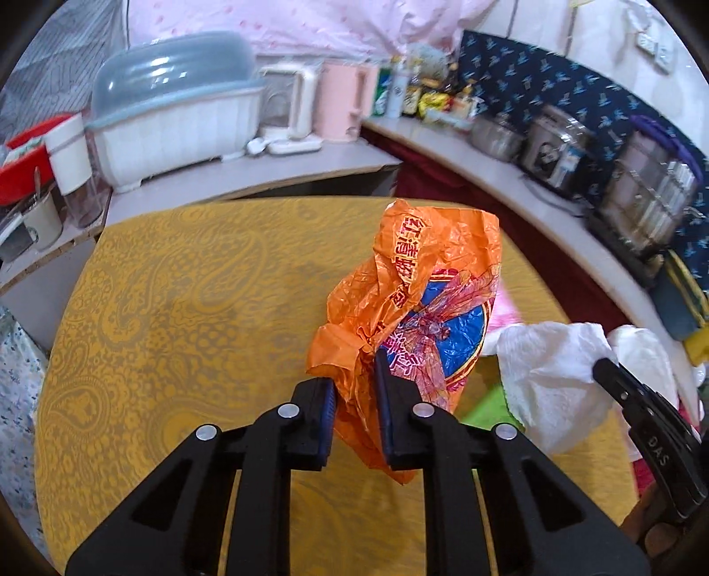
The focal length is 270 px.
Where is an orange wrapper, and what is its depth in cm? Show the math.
Position in the image: (454, 247)
Opposite edges: (329, 295), (475, 361)
Apparent span = √((475 - 329)² + (361 - 295)²) = 160 px
Real span ≈ 8.2 cm
Distance = focal length · real span / apparent span = 270 · 8.2 / 160 = 13.8 cm
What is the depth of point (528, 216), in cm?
47.8
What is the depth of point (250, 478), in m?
0.049
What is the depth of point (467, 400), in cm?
21.4
